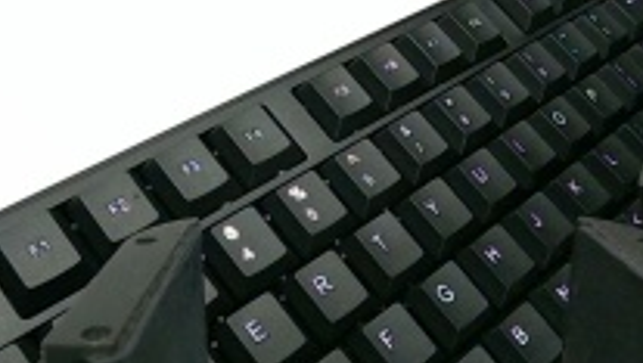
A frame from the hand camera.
I'm trying to figure out if pixel column 545, row 66 or pixel column 293, row 305 is closer to the camera. Which?

pixel column 293, row 305

Is the keyboard at column 451, row 175 less than 400 mm from the camera?

yes

What is the true 3D distance from the keyboard at column 451, row 175 to pixel column 234, row 259? [millimeters]

65 mm

